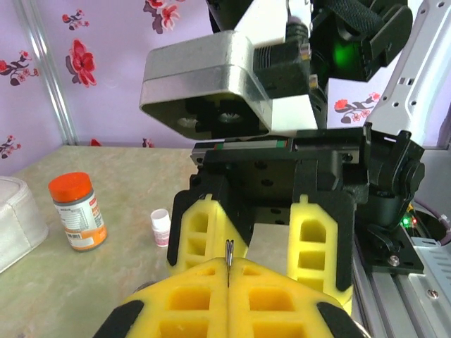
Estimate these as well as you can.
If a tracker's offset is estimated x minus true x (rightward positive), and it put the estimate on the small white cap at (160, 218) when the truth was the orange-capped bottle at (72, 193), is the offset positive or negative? positive
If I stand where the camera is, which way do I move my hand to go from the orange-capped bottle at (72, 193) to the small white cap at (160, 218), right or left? right
